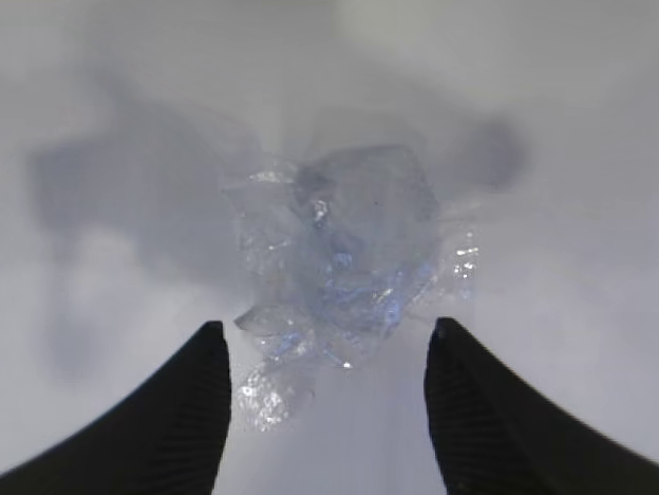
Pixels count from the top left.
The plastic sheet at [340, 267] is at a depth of 177 mm.
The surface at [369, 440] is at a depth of 189 mm.
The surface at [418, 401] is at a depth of 189 mm.
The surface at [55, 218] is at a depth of 162 mm.
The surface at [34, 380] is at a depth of 170 mm.
